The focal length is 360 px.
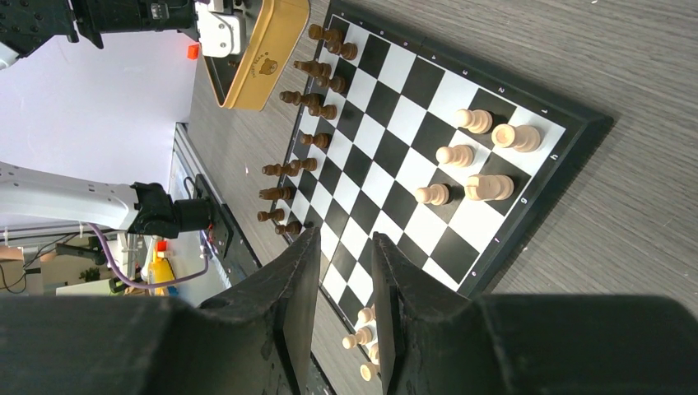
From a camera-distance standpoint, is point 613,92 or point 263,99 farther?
point 263,99

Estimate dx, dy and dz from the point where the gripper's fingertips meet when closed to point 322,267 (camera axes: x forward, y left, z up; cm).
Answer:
(24.8, 2.9, -6.1)

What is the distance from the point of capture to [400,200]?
30.3 centimetres

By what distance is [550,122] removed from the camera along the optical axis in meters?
0.209

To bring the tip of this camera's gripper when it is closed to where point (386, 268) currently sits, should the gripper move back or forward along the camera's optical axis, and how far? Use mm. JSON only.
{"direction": "back", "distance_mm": 50}

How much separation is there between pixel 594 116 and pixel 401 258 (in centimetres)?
16.0

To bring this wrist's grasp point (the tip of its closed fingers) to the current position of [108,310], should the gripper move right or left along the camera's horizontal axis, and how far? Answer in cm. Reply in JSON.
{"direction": "left", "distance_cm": 2.0}

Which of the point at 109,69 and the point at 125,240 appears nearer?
the point at 109,69

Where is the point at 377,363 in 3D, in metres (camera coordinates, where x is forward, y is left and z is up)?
(0.289, -0.021, -0.134)

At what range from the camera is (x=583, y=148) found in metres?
0.202

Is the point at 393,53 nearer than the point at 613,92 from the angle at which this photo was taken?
No

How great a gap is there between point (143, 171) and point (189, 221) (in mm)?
366

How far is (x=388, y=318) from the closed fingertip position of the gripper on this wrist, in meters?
0.068

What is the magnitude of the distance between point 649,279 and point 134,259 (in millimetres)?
1621

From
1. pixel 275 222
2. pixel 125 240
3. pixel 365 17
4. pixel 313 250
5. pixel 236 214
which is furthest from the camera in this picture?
pixel 125 240

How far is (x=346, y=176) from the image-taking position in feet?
1.167

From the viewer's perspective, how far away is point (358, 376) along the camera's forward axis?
387 mm

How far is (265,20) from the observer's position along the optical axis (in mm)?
397

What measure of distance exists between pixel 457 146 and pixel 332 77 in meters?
0.164

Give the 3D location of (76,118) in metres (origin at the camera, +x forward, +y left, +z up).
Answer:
(0.755, 0.588, 0.170)

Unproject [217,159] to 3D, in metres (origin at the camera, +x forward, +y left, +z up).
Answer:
(0.674, 0.253, 0.074)

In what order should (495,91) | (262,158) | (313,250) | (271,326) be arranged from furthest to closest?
(262,158), (495,91), (313,250), (271,326)

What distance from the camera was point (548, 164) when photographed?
21.1 centimetres

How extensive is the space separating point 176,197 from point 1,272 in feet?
1.351

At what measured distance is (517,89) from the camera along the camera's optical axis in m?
0.223

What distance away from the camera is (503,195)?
22.5cm

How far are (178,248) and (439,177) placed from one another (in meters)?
0.835
